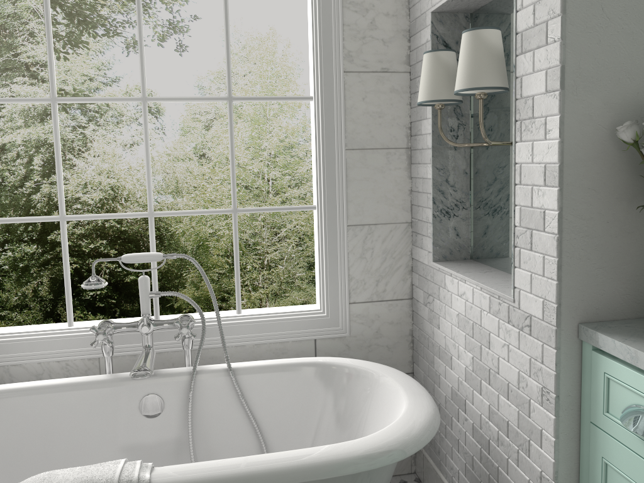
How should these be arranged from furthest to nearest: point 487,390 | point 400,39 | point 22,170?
point 22,170 > point 400,39 > point 487,390

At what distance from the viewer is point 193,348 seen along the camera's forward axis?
2616 mm

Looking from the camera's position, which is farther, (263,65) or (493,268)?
(263,65)

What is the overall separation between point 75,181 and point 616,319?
6972 millimetres

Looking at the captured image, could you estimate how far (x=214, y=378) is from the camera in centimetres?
237

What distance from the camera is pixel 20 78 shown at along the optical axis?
276 inches

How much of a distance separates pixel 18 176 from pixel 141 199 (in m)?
1.53

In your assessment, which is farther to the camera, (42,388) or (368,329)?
(368,329)

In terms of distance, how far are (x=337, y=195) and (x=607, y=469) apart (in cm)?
157

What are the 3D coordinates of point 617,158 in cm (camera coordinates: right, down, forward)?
(84, -17, 158)

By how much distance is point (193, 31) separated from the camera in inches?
289

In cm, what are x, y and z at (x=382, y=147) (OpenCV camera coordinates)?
(29, -34, 270)

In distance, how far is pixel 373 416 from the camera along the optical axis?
224 cm

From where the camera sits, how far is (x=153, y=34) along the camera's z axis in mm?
7247

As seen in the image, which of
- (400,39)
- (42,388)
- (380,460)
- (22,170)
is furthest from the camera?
(22,170)

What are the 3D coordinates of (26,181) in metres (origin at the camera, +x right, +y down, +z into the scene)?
(-3.78, -0.47, 7.13)

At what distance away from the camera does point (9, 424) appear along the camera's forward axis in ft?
7.24

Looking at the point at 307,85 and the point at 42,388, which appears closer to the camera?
the point at 42,388

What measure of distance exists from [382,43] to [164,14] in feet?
17.9

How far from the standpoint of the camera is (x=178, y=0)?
23.8ft

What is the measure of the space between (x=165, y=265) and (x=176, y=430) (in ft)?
17.9

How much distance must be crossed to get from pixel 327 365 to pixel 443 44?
1.48 m

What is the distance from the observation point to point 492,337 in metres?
1.98
